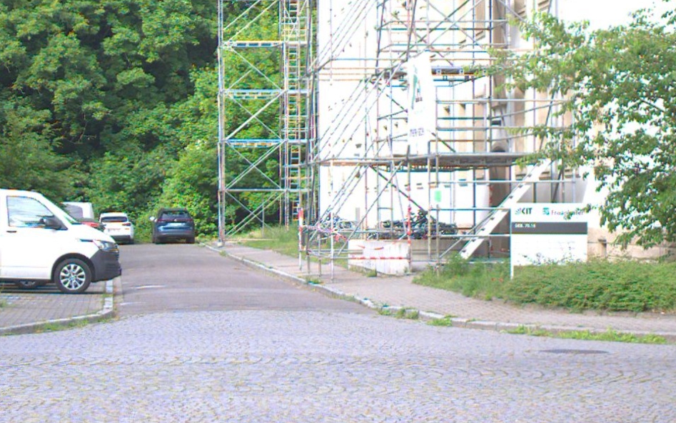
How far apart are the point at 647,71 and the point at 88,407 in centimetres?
1850

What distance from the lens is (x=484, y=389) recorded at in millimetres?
20015

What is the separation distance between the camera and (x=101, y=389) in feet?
64.3

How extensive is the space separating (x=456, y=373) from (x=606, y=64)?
1394cm

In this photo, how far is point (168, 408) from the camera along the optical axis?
58.1 feet

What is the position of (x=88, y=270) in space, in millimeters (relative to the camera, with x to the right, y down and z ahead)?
(-4665, 1102, 45621)

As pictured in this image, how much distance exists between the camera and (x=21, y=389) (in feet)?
64.0

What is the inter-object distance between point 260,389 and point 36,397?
6.50ft

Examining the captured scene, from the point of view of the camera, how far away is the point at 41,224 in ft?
149

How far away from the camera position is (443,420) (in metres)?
16.9

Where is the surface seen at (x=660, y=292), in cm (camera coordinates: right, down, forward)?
(428, 107, 3277)

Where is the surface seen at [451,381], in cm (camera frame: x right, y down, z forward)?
(96, 143, 2089)

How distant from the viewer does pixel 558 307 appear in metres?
35.0

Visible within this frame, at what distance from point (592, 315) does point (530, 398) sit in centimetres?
1378

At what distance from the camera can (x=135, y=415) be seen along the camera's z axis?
17147mm

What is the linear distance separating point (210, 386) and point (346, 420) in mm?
3468

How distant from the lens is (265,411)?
1738cm
